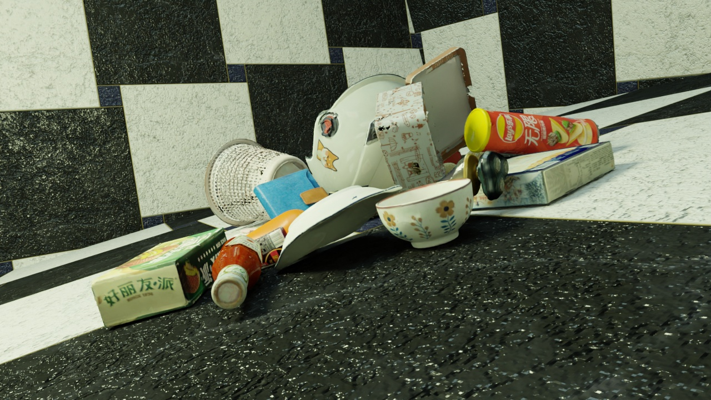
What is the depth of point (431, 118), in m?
0.789
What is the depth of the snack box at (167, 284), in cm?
72.8
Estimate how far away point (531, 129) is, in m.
0.811
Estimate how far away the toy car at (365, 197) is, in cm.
87.8
